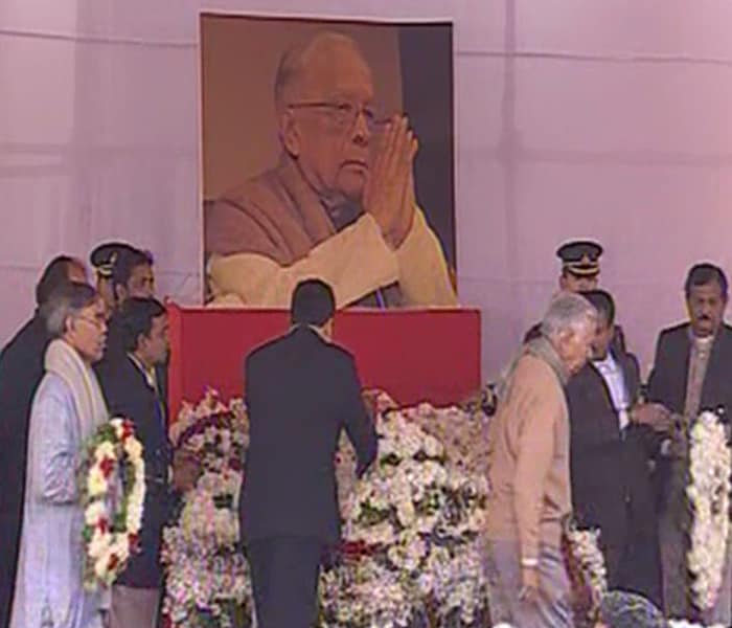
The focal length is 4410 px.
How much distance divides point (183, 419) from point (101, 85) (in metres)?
3.08

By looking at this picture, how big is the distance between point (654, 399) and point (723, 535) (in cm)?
229

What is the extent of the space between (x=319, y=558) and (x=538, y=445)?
4.95ft

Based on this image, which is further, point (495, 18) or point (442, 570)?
point (495, 18)

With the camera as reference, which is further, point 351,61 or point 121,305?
point 351,61

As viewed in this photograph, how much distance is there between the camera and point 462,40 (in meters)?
20.8

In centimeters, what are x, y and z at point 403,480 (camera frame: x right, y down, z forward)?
(13, 59, 1566)

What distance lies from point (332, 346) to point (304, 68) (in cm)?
539

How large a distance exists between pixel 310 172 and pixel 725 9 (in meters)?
2.29

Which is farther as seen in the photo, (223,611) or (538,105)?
(538,105)

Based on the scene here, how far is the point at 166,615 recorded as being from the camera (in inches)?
639

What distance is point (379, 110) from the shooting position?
20551 mm

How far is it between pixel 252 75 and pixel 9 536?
5775 millimetres

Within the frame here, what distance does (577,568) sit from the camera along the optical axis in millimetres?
14867

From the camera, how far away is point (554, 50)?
68.5 feet

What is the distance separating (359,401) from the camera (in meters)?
15.1

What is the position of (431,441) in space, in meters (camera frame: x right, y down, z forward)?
(0.24, 0.46, 15.94)

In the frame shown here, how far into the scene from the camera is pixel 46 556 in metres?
13.8

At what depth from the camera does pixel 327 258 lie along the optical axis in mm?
20262

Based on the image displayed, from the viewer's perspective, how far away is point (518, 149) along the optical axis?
68.3 ft

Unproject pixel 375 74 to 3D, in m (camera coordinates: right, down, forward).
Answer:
(0.05, -1.12, 20.59)
